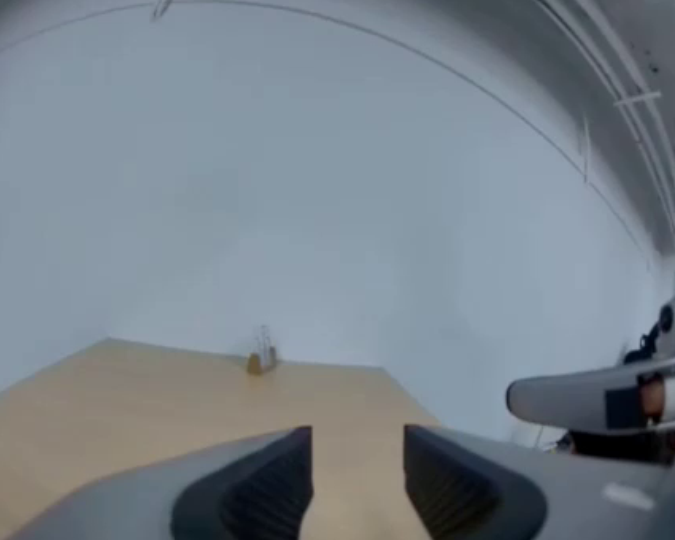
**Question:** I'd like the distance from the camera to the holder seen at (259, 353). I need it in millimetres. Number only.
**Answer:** 574

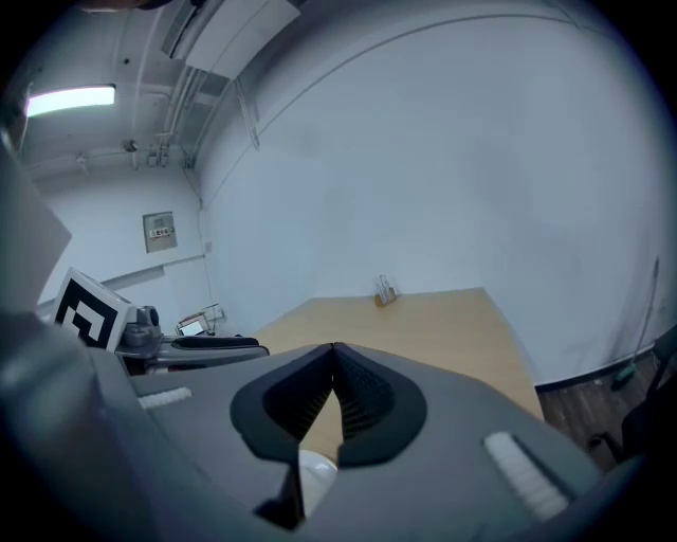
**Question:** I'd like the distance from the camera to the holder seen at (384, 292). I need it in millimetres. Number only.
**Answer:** 655

